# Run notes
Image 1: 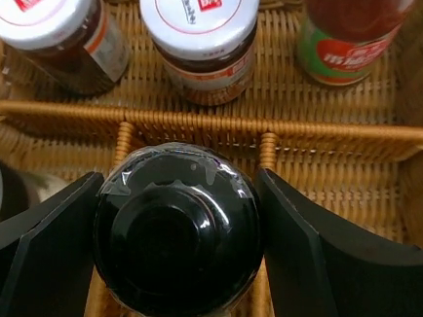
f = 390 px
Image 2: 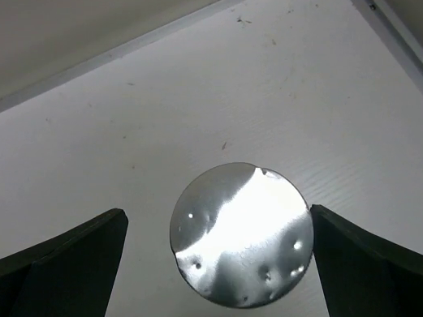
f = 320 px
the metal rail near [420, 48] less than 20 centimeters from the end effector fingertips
Nope.
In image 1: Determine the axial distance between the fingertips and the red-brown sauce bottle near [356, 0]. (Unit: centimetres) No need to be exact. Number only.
6
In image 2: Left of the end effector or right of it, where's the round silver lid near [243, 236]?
right
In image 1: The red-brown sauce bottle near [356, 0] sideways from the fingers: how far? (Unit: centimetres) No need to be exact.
right 7
